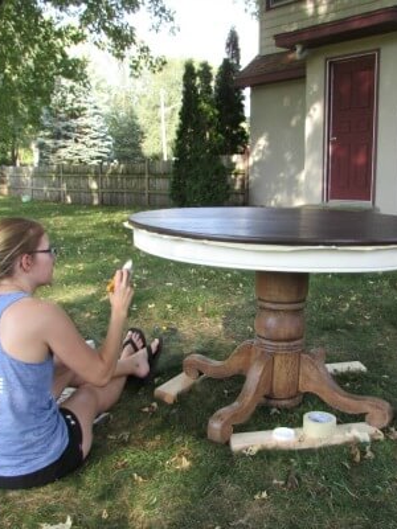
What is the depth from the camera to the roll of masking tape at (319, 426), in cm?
253.1
